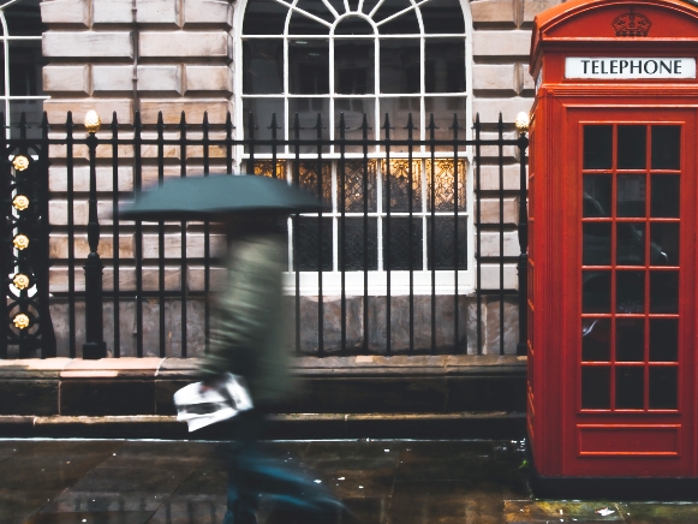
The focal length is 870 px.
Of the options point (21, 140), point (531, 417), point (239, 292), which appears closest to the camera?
point (239, 292)

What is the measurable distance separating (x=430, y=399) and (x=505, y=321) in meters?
1.93

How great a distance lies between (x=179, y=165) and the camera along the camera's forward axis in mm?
8005

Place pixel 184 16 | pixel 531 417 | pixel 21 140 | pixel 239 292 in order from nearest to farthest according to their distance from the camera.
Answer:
1. pixel 239 292
2. pixel 531 417
3. pixel 21 140
4. pixel 184 16

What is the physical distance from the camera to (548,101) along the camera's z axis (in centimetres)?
462

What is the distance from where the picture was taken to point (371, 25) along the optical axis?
8306mm

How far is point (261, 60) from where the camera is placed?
27.6 ft

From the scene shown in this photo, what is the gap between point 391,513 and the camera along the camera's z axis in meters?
4.81

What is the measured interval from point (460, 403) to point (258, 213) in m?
2.87

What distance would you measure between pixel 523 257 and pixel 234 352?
3062 mm

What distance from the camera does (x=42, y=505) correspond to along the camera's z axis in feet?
16.7

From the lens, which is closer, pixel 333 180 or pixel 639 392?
pixel 639 392

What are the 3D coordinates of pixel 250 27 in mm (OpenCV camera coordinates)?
(-956, -2288, 8421)

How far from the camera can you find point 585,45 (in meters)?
4.57

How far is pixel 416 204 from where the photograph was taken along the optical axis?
838 cm

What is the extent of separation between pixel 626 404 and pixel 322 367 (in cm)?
235

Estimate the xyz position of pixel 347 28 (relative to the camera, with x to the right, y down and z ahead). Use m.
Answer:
(-0.01, -2.28, 8.37)

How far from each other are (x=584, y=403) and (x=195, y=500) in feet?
7.53

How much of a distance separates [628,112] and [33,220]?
4674 millimetres

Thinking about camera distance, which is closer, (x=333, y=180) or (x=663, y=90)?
(x=663, y=90)

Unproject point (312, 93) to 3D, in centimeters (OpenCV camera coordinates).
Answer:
(-35, -164, 839)

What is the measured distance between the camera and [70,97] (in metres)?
8.24

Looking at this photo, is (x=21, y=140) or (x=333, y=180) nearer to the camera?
(x=21, y=140)
